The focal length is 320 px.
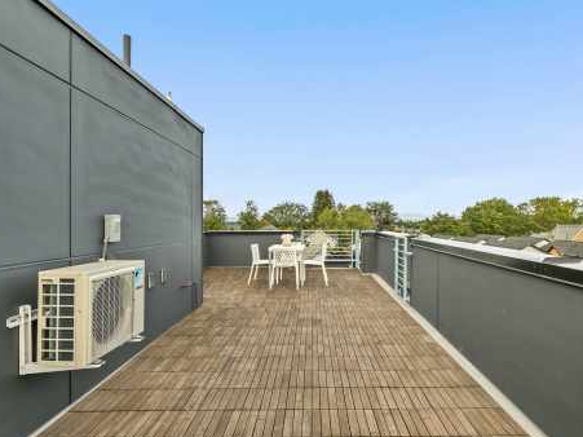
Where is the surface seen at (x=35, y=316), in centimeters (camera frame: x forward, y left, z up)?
(183, 136, -52)

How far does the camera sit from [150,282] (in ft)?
10.3

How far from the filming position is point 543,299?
1670mm

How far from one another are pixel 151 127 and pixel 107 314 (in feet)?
6.34

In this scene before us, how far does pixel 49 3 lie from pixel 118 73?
0.70m

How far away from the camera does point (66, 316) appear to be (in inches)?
69.7

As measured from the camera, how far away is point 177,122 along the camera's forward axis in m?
3.78

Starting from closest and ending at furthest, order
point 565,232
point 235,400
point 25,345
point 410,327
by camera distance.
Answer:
point 25,345 < point 235,400 < point 410,327 < point 565,232

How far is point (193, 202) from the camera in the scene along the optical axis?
4270mm

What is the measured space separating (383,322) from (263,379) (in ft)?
5.79

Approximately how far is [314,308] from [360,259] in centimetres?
328

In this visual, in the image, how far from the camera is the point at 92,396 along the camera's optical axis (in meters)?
2.26

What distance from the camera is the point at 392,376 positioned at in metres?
2.35

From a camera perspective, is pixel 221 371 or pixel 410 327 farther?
pixel 410 327

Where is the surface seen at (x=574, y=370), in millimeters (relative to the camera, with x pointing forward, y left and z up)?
(1431, -1323, -710)

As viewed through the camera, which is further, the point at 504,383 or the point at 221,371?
the point at 221,371

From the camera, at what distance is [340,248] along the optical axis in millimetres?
7913

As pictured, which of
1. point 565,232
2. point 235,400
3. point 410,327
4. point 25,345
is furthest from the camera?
point 565,232

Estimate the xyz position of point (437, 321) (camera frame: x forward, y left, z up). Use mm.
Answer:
(3233, -1504, -1055)

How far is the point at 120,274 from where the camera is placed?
80.3 inches

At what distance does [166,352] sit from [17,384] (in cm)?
125

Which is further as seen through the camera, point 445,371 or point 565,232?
point 565,232

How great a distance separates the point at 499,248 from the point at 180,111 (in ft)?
11.4
